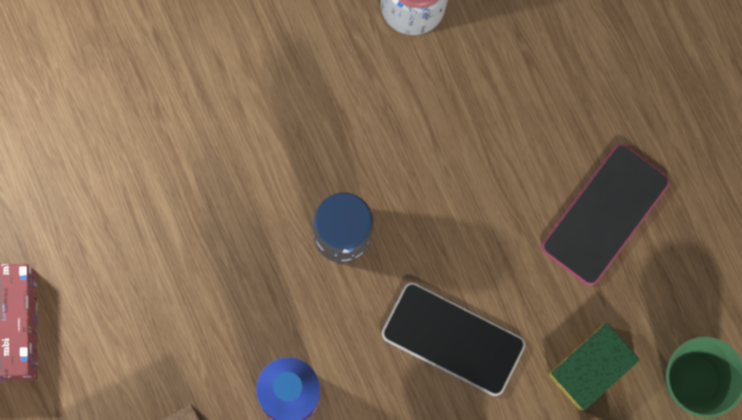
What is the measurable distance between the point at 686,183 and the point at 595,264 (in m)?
0.145

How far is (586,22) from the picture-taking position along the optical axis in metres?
2.170

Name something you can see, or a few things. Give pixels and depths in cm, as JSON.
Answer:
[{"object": "sponge", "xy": [594, 367], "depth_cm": 208.3}, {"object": "phone", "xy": [453, 339], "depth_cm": 210.1}]

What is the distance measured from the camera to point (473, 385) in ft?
6.874

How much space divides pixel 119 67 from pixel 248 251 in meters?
0.260

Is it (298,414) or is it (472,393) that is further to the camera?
(472,393)

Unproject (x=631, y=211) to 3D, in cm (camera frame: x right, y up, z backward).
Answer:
(29.7, -0.2, -212.9)

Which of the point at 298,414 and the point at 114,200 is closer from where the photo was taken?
the point at 298,414

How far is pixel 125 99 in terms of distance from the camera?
84.19 inches

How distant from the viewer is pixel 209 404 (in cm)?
208.9

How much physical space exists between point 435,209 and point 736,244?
34.7cm

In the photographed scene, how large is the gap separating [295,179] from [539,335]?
32.9 centimetres

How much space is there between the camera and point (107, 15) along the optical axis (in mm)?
2153

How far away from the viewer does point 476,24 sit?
2.165 m

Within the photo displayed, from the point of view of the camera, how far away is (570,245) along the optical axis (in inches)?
83.51

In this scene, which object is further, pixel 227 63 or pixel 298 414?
pixel 227 63

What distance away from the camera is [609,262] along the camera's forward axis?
2.120 metres

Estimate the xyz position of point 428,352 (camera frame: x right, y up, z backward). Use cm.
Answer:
(6.4, -16.0, -209.8)
